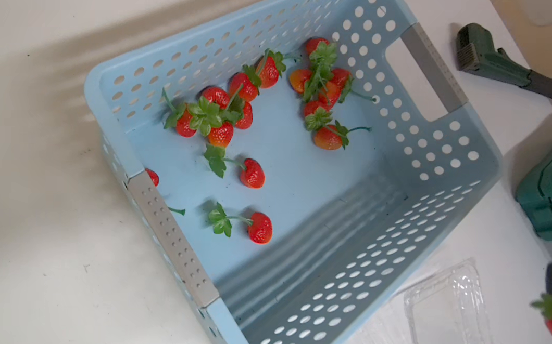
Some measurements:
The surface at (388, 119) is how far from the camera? 0.397 meters
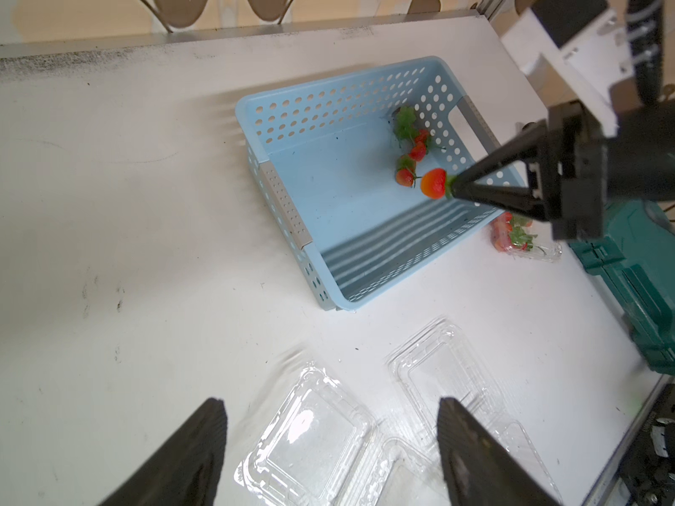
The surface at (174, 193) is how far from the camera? 0.298 meters
